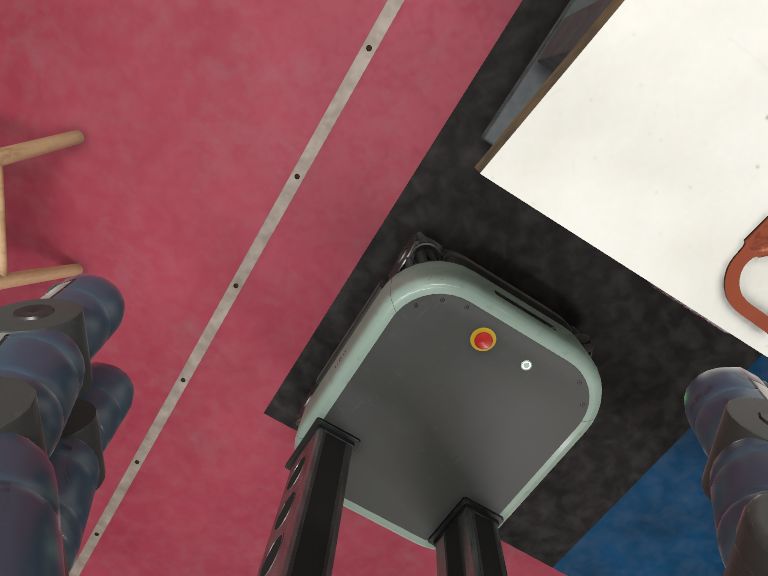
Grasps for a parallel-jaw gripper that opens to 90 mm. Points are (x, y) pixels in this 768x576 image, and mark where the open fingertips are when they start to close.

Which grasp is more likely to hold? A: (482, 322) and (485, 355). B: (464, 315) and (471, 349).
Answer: A

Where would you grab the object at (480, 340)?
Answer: [[468, 343], [498, 335]]

